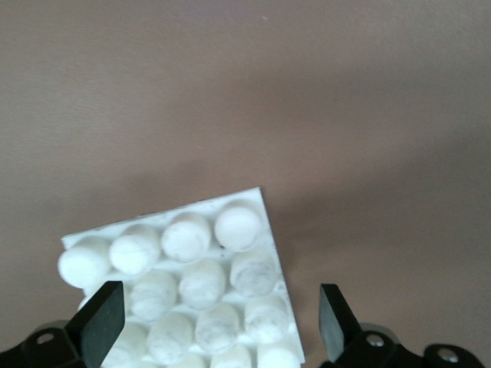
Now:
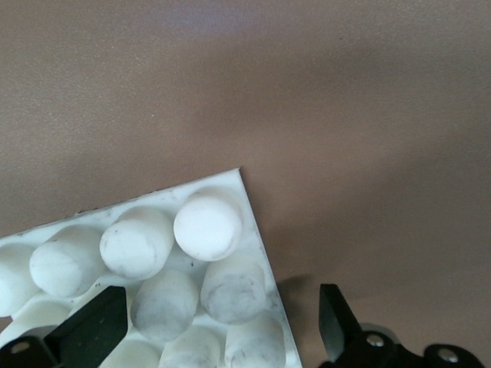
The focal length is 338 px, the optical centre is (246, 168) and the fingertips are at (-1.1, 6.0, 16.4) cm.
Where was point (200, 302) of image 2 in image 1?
[229, 281]
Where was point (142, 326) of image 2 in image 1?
[187, 298]
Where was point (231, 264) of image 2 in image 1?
[252, 255]
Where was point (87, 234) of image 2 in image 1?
[149, 230]
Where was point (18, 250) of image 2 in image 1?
[98, 241]
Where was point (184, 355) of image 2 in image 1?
[215, 320]
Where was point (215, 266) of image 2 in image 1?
[241, 256]
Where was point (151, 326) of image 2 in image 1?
[194, 298]
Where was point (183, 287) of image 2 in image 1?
[215, 271]
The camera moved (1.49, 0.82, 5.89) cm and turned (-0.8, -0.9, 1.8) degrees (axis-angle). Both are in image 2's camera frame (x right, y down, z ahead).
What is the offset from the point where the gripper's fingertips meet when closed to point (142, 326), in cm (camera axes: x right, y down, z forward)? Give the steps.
In image 1: (187, 298)
Lens distortion: small
With the camera's turn undone = (187, 298) rotated by (0.8, 0.9, -1.8) degrees = (197, 294)
Shift in x = 197 - 142 = 55 px
Pixels from centre = 197 - 246 = -49 px
Depth = (focal length * move right - pixels from centre * move ahead) / shift = (338 * 1.49 - (-49) * 5.89) / 55 = (503.62 - (-288.61)) / 55 = 792.23 / 55 = 14.4 cm
Right of the camera = (x - centre x) * depth / focal length = (142 - 246) * 14.4 / 338 = -4.4 cm
Down from the camera = (y - centre y) * depth / focal length = (326 - 168) * 14.4 / 338 = 6.7 cm
From the fingertips = (right, down, depth) - fingertips = (-4.4, 6.7, 14.4) - (-1.1, 6.0, 16.4) = (-3.3, 0.7, -2.0) cm
Between the fingers? maybe
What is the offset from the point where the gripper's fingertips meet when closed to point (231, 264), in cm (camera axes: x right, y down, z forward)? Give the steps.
In image 1: (252, 255)
Lens distortion: small
With the camera's turn undone = (252, 255) rotated by (0.8, 0.9, -1.8) degrees = (260, 250)
Shift in x = 260 - 231 = 29 px
Pixels from centre = 260 - 246 = 14 px
Depth = (focal length * move right - pixels from centre * move ahead) / shift = (338 * 1.49 - 14 * 5.89) / 29 = (503.62 - 82.46) / 29 = 421.16 / 29 = 14.5 cm
Right of the camera = (x - centre x) * depth / focal length = (231 - 246) * 14.5 / 338 = -0.6 cm
Down from the camera = (y - centre y) * depth / focal length = (264 - 168) * 14.5 / 338 = 4.1 cm
From the fingertips = (right, down, depth) - fingertips = (-0.6, 4.1, 14.5) - (-1.1, 6.0, 16.4) = (0.5, -1.9, -1.9) cm
Between the fingers? no
